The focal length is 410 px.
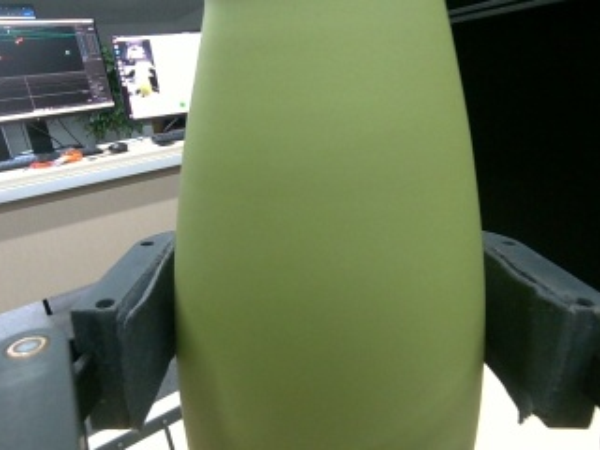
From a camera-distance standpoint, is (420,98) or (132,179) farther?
(132,179)

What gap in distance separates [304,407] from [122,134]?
148.76 inches

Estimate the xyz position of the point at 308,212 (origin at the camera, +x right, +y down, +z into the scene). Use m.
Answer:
(0.001, -0.002, 0.065)

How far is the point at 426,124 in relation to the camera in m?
0.067

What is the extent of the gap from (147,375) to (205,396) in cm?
1.2

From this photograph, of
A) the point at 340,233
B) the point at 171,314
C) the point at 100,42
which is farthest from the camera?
the point at 100,42

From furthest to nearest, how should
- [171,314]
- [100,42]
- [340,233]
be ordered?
[100,42], [171,314], [340,233]

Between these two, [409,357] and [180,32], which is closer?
[409,357]

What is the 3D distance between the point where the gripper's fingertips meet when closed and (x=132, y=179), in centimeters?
145.4

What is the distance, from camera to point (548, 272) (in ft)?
0.264

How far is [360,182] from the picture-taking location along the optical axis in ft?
0.212

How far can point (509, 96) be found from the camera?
1.076 meters

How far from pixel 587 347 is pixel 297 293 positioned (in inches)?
1.98

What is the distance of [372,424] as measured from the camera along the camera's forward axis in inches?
2.77

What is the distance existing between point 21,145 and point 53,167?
102.34 inches

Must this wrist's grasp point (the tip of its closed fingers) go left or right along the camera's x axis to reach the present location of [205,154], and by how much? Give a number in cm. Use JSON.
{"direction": "left", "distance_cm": 2.3}

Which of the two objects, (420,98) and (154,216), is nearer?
(420,98)

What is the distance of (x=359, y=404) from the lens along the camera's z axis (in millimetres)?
69

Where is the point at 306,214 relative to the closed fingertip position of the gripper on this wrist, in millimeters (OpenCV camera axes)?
(-6, -9, -49)

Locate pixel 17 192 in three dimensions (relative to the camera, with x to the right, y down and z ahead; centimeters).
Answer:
(-85.3, -9.9, 120.1)

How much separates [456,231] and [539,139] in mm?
1147

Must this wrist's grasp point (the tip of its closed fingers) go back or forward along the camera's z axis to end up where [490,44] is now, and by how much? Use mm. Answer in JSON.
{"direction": "forward", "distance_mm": 959}

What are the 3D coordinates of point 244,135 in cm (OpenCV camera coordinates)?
(-0.9, -1.5, 6.6)

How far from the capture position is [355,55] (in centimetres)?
6.3

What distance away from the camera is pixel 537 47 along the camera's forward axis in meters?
0.974

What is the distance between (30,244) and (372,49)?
4.952ft

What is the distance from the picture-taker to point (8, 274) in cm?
127.3
